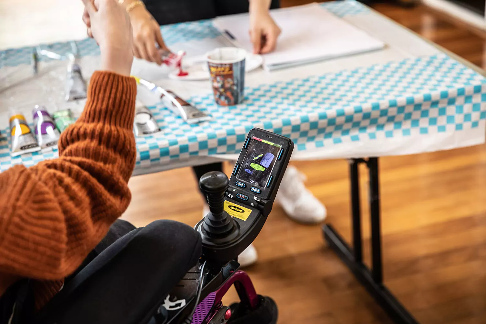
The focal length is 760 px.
**Question:** closer to camera: the white plate or the yellow paint tube at (21, 136)? Reply in plain English.
**Answer:** Looking at the white plate and the yellow paint tube at (21, 136), the camera sits closer to the yellow paint tube.

**Question:** closer to camera: the squeezed paint tube at (177, 104) or the black controller housing? Reply in plain English.
**Answer:** Looking at the squeezed paint tube at (177, 104) and the black controller housing, the camera sits closer to the black controller housing.

**Question:** Out of the white plate and the printed cartoon cup at (227, 75), which has the greater longest dimension? Reply in plain English.
**Answer:** Of the white plate and the printed cartoon cup at (227, 75), the bigger one in real life is the white plate.

**Question:** What is the longest measurement of the squeezed paint tube at (177, 104)? Reply in plain English.
**Answer:** The length of the squeezed paint tube at (177, 104) is about 0.14 m.

